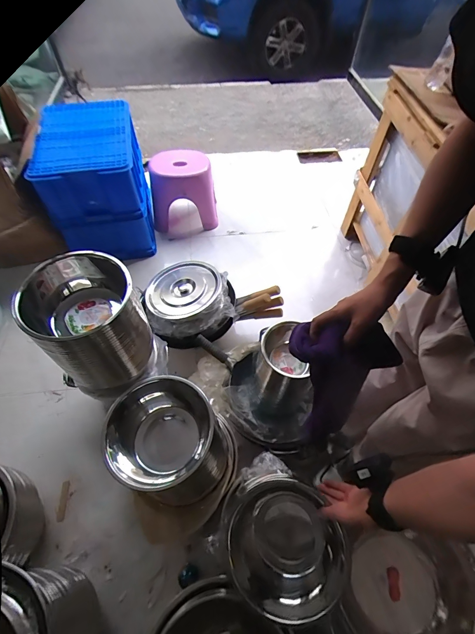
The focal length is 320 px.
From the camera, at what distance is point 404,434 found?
0.612 metres

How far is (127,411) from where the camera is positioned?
0.657 m

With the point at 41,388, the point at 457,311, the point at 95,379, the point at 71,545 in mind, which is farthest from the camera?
the point at 41,388

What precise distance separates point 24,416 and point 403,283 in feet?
4.243

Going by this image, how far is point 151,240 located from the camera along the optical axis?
1.591 m

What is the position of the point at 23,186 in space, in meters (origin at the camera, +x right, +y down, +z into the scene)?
(-0.815, -0.498, 1.218)

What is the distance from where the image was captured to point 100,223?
139.7 centimetres

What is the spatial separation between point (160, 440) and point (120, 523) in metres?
0.488

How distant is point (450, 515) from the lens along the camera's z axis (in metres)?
0.359

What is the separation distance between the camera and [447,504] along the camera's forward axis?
0.364 metres

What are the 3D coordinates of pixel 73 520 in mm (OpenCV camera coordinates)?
(-526, 650, 1023)

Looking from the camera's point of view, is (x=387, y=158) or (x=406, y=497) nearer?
(x=406, y=497)

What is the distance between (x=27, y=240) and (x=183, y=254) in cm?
70.8

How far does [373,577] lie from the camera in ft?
2.694

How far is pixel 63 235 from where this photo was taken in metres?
1.398

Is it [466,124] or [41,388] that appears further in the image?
[41,388]

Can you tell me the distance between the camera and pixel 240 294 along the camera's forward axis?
2.287 metres

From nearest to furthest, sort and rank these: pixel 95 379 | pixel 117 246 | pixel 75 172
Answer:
pixel 95 379
pixel 75 172
pixel 117 246

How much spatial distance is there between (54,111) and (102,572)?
1.797 metres

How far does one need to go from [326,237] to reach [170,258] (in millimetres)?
1137

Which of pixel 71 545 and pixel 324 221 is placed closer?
pixel 71 545

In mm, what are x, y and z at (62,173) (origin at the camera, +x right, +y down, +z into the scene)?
(-681, -558, 1243)

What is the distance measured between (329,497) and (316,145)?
252.2 cm
